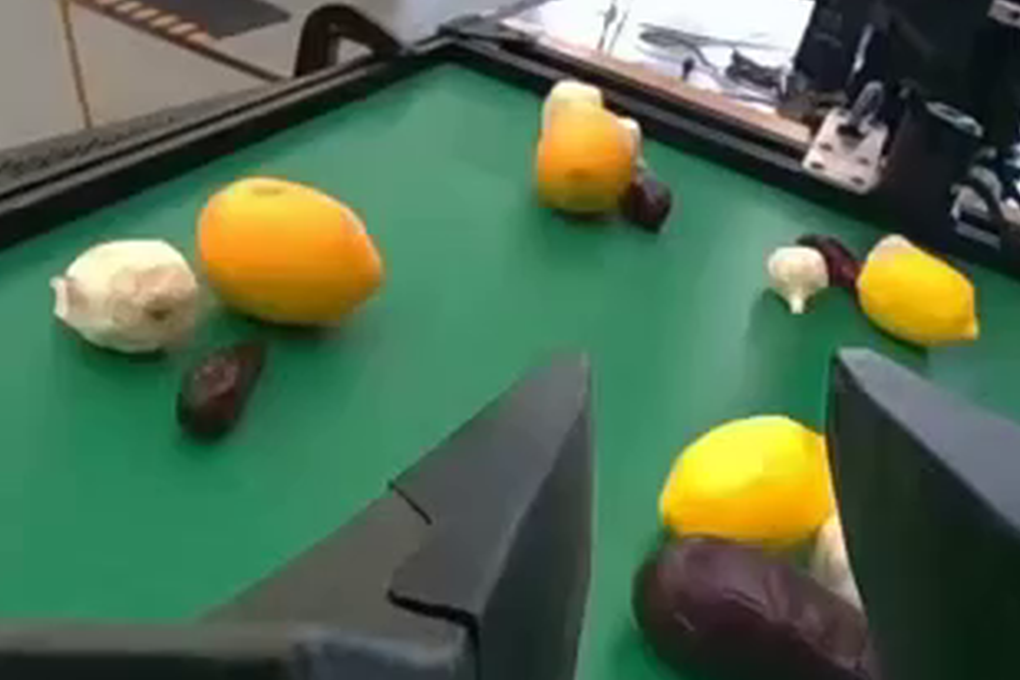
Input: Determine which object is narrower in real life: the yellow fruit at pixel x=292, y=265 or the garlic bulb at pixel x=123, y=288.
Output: garlic bulb
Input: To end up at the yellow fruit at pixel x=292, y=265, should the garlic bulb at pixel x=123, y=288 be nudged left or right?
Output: right
